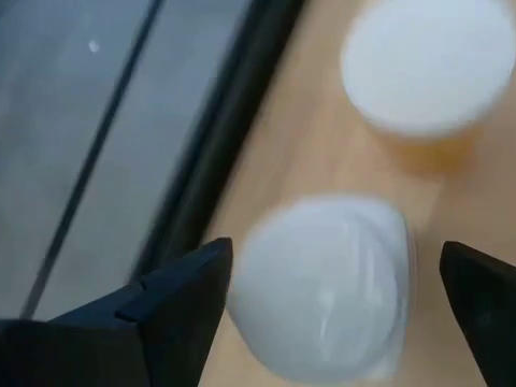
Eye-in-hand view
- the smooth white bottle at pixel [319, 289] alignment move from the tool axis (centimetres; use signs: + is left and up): (+0.6, -0.2)
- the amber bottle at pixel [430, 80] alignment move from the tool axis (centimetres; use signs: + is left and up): (-2.4, +5.3)
